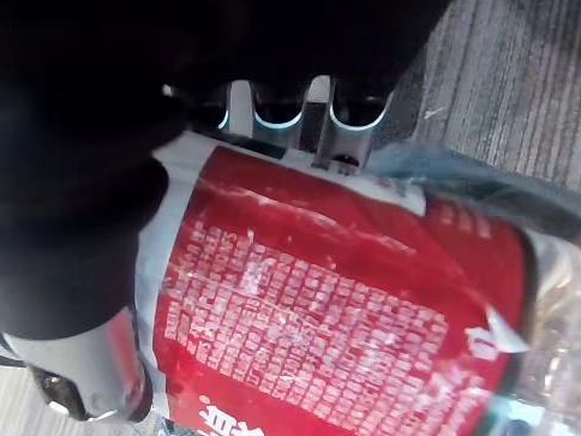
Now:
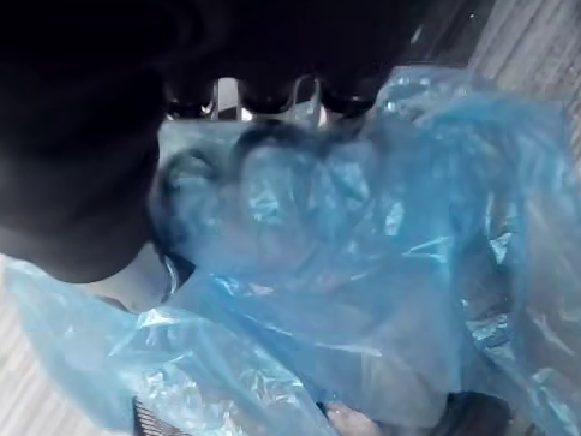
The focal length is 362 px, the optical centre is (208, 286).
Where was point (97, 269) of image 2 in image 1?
on the gripper
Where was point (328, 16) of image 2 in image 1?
on the gripper
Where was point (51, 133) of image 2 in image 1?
on the gripper
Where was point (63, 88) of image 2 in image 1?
on the gripper
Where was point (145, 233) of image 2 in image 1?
on the gripper
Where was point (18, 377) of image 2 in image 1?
out of view
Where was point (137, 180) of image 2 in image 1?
on the gripper
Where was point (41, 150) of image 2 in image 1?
on the gripper
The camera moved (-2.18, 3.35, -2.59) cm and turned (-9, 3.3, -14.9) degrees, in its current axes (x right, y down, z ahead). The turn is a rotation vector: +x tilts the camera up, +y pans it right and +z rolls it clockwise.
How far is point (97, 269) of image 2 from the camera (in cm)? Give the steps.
In image 1: it moves with the camera, so can't triangulate
Depth ≈ 7.4 cm
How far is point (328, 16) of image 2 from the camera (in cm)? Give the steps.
In image 1: it moves with the camera, so can't triangulate
Depth ≈ 4.6 cm
